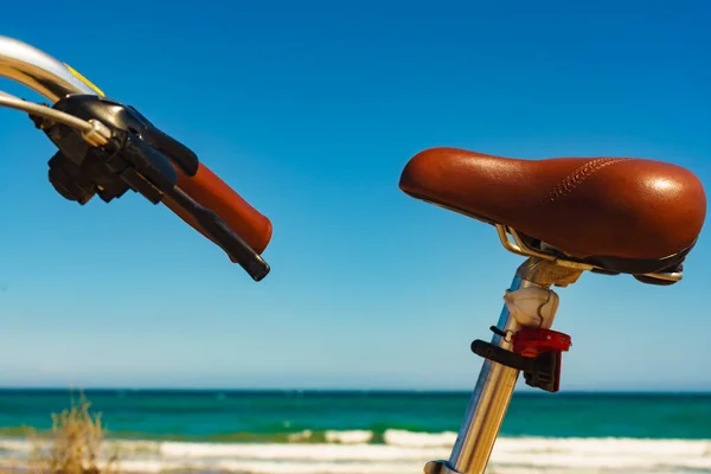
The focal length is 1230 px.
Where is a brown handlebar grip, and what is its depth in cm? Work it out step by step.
Location: (223, 207)
Endpoints: (175, 167), (270, 238)
Apparent size = √((270 - 175)² + (238 - 167)²) = 119 px
Actual size ≈ 9.0 cm
Distance = focal length × actual size / apparent size = 1230 × 9.0 / 119 = 93.0 cm
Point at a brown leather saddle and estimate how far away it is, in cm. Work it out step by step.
Location: (572, 205)
Endpoints: (402, 174), (700, 229)
Apparent size = √((700 - 402)² + (229 - 174)²) = 303 px
Actual size ≈ 25.0 cm
Distance = focal length × actual size / apparent size = 1230 × 25.0 / 303 = 101.5 cm
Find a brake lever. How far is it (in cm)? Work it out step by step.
Location: (135, 170)
Endpoints: (31, 115), (268, 267)
Apparent size = √((268 - 31)² + (267 - 115)²) = 282 px
Actual size ≈ 18.4 cm
Distance = focal length × actual size / apparent size = 1230 × 18.4 / 282 = 80.3 cm
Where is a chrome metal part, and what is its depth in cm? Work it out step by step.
Location: (557, 260)
Endpoints: (500, 238), (680, 279)
Apparent size = √((680 - 500)² + (279 - 238)²) = 185 px
Actual size ≈ 16.0 cm
Distance = focal length × actual size / apparent size = 1230 × 16.0 / 185 = 106.4 cm
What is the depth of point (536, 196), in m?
1.032
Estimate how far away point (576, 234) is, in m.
1.009
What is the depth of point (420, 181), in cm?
103.4
